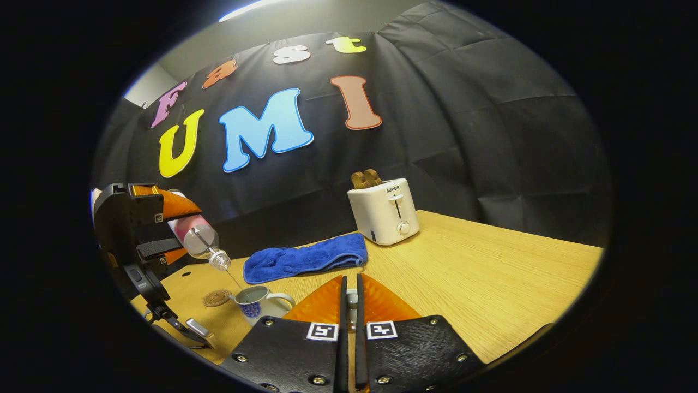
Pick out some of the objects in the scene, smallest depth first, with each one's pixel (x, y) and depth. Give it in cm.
1. white mug: [256, 302]; 15.6 cm
2. blue towel: [348, 250]; 36.3 cm
3. white toaster: [384, 213]; 39.3 cm
4. blue letter M: [280, 113]; 55.8 cm

